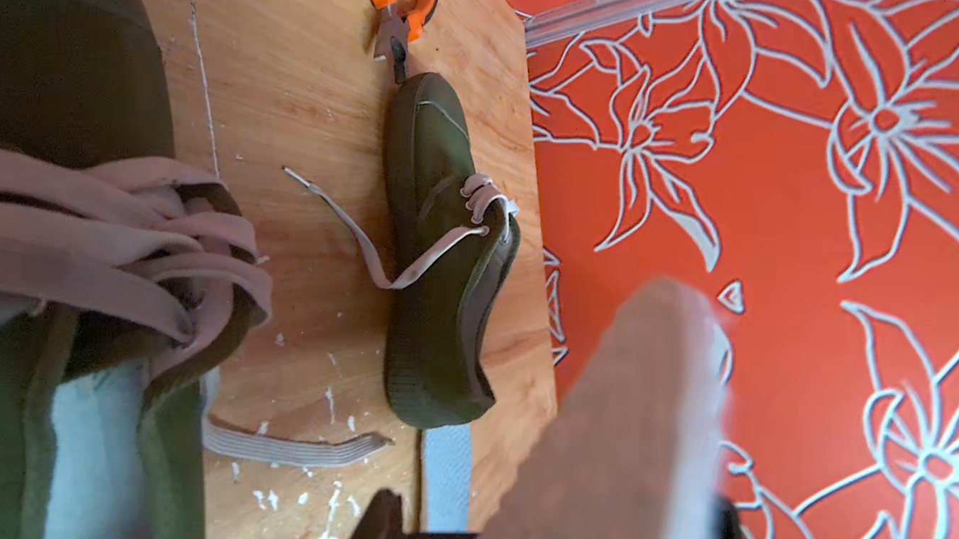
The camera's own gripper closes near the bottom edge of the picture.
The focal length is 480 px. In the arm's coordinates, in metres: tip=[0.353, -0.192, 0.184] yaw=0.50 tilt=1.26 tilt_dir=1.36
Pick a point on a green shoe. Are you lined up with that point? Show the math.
Green shoe: at (458, 231)
Spot straight below the gripper: (134, 482)
Gap right in the image ≈ 0.164 m
Gap up in the image ≈ 0.122 m
Image right, in the arm's axes = (cos(yaw), sin(yaw)) = (cos(0.50), sin(0.50)) = (0.878, 0.479)
Image up, in the arm's axes = (-sin(yaw), cos(yaw)) = (-0.479, 0.878)
Move = gap right × image right + gap up × image up = 0.164 × (0.878, 0.479) + 0.122 × (-0.479, 0.878) = (0.086, 0.186) m
New position = tip + move = (0.353, -0.192) + (0.086, 0.186) = (0.439, -0.006) m
Distance to move = √(0.086² + 0.186²) = 0.205 m
Lined up (within 0.02 m)? 0.205 ≥ 0.02, so no
